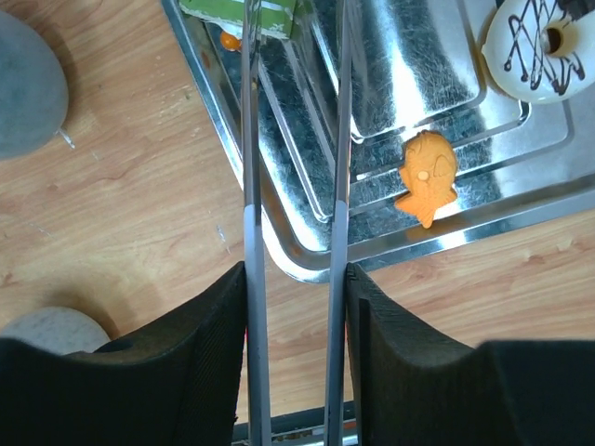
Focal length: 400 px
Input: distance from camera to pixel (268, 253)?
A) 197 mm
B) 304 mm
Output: B
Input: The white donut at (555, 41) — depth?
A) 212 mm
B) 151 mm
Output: A
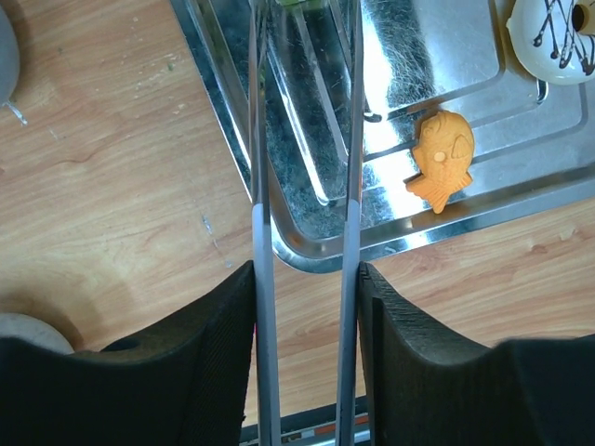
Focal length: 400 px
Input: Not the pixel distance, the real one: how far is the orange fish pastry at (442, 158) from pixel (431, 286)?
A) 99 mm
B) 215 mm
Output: A
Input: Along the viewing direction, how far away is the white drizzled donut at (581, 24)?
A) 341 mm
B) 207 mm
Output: B
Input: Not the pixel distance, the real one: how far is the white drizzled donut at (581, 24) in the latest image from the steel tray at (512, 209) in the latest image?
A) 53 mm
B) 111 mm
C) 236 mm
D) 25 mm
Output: B
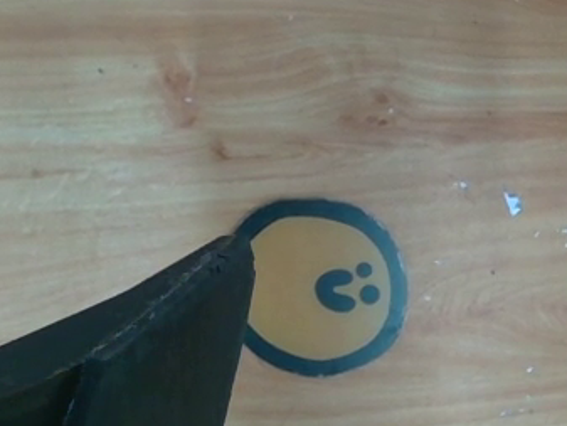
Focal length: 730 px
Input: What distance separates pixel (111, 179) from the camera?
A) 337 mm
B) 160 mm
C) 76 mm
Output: A
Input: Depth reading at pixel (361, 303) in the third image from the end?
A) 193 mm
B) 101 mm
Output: B
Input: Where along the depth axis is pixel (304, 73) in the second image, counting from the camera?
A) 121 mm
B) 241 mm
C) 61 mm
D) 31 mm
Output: B
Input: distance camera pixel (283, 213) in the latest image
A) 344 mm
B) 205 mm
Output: A
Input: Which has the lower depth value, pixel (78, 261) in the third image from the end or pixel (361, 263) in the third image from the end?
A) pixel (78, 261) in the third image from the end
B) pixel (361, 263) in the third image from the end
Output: B
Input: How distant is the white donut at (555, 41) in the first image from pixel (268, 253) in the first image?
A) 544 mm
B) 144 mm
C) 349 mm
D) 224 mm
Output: D
